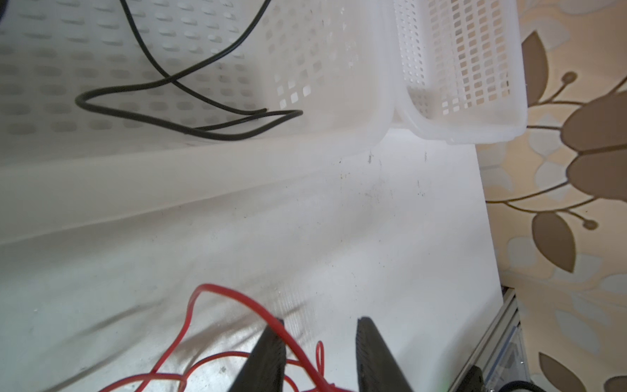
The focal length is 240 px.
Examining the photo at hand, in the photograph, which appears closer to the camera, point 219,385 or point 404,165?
point 219,385

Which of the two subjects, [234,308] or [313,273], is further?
[313,273]

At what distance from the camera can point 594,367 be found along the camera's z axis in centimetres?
42.4

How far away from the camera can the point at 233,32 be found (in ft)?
0.635

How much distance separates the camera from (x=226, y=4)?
0.635 ft

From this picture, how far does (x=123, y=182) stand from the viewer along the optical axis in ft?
0.239

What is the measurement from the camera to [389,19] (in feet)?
0.475

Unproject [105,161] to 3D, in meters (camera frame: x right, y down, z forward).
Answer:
(-0.061, -0.009, 0.071)

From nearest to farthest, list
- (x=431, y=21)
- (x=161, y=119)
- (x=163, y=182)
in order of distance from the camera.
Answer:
(x=163, y=182) < (x=161, y=119) < (x=431, y=21)

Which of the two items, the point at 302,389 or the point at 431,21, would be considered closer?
the point at 302,389

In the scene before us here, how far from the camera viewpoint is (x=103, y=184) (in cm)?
7.0

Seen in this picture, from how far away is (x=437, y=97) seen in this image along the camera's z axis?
344mm

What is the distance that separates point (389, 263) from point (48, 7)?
0.333 m

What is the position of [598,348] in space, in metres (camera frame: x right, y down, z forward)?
(0.525, 0.261, 0.414)

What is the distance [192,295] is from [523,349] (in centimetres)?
69.5

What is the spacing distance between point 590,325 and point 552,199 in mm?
229

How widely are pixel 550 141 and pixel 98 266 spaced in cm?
61.6

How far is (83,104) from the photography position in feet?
0.468

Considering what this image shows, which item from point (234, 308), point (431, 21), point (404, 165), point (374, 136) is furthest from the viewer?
point (431, 21)

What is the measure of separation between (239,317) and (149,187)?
0.144 m

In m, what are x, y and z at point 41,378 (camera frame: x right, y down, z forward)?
(-0.145, 0.091, 0.131)

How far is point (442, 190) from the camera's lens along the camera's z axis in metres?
0.363

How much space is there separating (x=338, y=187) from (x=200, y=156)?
0.178m
